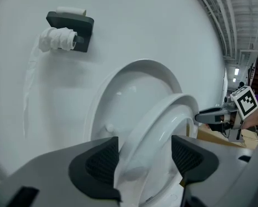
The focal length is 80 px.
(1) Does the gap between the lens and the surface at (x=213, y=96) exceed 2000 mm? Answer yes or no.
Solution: No.
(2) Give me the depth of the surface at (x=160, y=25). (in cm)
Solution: Approximately 38.0 cm.
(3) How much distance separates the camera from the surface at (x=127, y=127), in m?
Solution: Approximately 0.199 m.
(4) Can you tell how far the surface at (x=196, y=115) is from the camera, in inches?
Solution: Approximately 8.0 in.
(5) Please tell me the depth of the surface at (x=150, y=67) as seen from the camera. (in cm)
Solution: Approximately 21.0 cm.
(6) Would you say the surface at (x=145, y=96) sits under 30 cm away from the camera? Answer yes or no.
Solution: Yes.
